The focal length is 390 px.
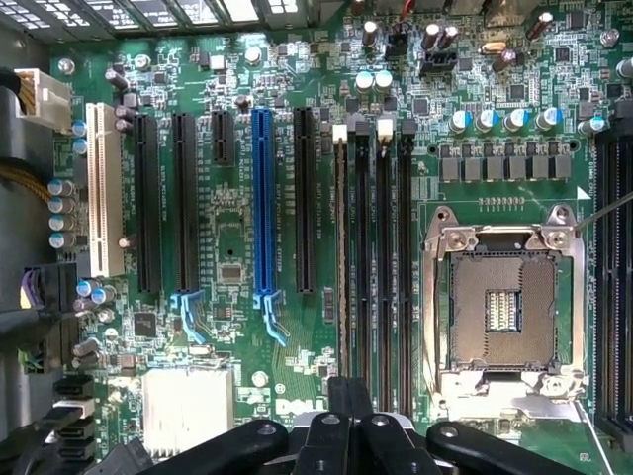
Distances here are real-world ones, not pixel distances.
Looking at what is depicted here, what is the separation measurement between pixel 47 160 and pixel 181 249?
8.9 centimetres

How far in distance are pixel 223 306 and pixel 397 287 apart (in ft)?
0.295

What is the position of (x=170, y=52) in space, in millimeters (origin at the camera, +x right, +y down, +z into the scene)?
(-75, -98, 201)

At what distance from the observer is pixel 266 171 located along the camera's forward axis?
0.625ft

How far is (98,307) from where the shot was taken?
0.207 m

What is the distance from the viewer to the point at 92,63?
20.4 cm

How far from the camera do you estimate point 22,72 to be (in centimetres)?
17.9

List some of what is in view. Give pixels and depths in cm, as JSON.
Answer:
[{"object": "bare silver processor socket", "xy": [503, 307], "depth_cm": 19.0}, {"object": "green motherboard", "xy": [238, 247], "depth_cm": 20.1}]

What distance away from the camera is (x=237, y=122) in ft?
0.654

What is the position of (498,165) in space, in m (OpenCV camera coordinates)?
(0.087, -0.036, 0.183)

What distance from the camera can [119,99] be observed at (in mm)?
202

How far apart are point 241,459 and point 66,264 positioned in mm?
166

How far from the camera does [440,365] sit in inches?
7.56

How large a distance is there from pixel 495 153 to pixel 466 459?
0.489 feet

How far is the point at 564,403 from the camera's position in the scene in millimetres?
182
